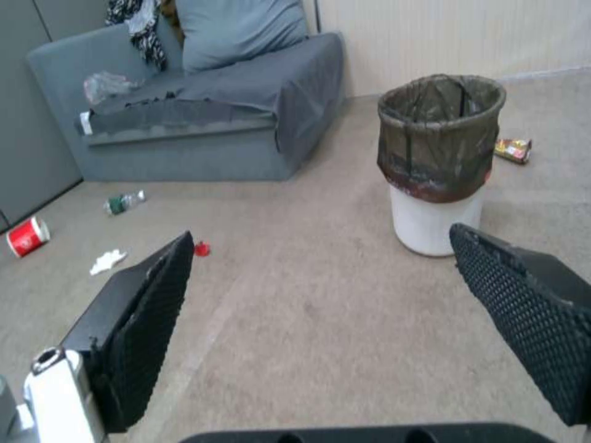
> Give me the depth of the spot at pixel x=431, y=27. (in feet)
Depth: 4.7 ft.
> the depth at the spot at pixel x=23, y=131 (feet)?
It's 4.7 ft away.
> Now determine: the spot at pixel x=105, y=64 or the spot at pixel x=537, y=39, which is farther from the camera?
It's the spot at pixel x=105, y=64.
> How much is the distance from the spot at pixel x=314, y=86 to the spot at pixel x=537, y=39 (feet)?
~3.3 ft
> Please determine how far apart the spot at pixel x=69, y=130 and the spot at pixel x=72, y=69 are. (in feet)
Around 0.8 ft.
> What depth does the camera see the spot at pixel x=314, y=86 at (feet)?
Depth: 3.9 ft.
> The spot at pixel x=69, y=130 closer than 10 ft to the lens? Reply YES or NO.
YES
